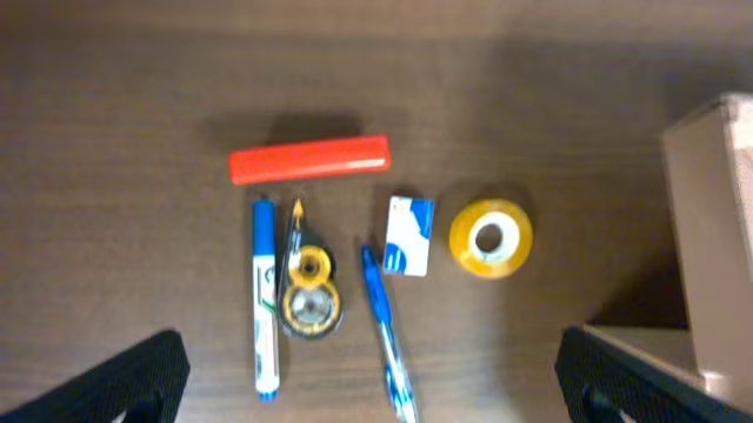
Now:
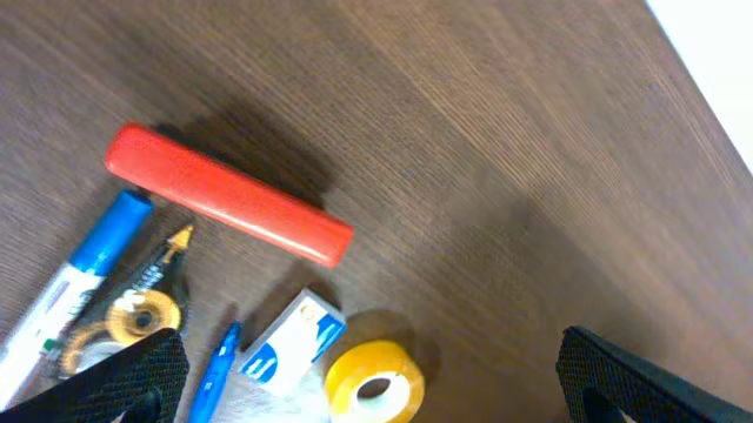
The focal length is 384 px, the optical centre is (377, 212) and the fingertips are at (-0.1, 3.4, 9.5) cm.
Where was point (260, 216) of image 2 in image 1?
[325, 159]
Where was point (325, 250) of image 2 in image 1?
[376, 156]
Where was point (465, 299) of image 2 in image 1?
[514, 137]
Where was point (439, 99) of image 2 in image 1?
[385, 29]
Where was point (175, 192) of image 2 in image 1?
[272, 172]
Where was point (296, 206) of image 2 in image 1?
[340, 140]
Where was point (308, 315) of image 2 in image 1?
[400, 208]
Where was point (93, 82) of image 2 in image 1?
[209, 158]
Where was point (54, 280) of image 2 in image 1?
[253, 270]
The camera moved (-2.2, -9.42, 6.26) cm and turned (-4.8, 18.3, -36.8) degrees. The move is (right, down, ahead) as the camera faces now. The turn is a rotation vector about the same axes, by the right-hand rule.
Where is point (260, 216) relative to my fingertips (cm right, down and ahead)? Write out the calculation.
Match in image 1: (325, 159)
Lens distortion: small
Corrected for the turn = (325, 159) rotated by (4.8, -18.3, 36.8) degrees = (256, 58)
Parallax in y = 58 - 216 = -158 px
Pixels from centre = 58 - 212 = -154 px
Depth = (focal length * move down - pixels from centre * move ahead) / parallax = (384 * (-9.42) - (-154) * 6.26) / (-158) = (-3617.28 - (-964.04)) / (-158) = -2653.24 / (-158) = 16.8 cm
Right of the camera = (x - centre x) * depth / focal length = (260 - 377) * 16.8 / 384 = -5.1 cm
Down from the camera = (y - centre y) * depth / focal length = (216 - 212) * 16.8 / 384 = 0.2 cm
Offset = (right, down, depth) - fingertips = (-5.1, 0.2, 16.8) - (-0.1, 3.4, 9.5) = (-5.0, -3.2, 7.3) cm
Between the fingers? no
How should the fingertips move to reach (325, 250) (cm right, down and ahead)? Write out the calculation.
Match in image 1: (376, 156)
Lens distortion: small
Corrected for the turn = (376, 156) rotated by (4.8, -18.3, 36.8) degrees = (304, 94)
Parallax in y = 94 - 250 = -156 px
Pixels from centre = 94 - 212 = -118 px
Depth = (focal length * move down - pixels from centre * move ahead) / parallax = (384 * (-9.42) - (-118) * 6.26) / (-156) = (-3617.28 - (-738.68)) / (-156) = -2878.6 / (-156) = 18.5 cm
Right of the camera = (x - centre x) * depth / focal length = (325 - 377) * 18.5 / 384 = -2.5 cm
Down from the camera = (y - centre y) * depth / focal length = (250 - 212) * 18.5 / 384 = 1.8 cm
Offset = (right, down, depth) - fingertips = (-2.5, 1.8, 18.5) - (-0.1, 3.4, 9.5) = (-2.4, -1.6, 9.0) cm
Between the fingers? no
